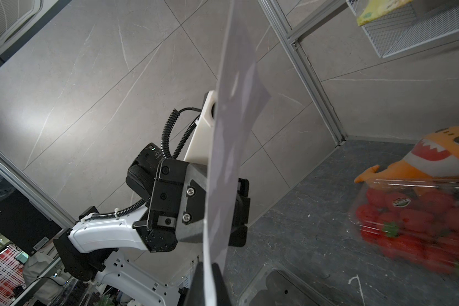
sideways move needed to align with the strawberry box seen at (419, 223) in cm? Tell me briefly.
=> Close to 35.5 cm right.
Along the approach direction, how far is the strawberry box seen at (419, 223) past the fingertips in cm? Tell me briefly.
=> 18.2 cm from the fingertips.
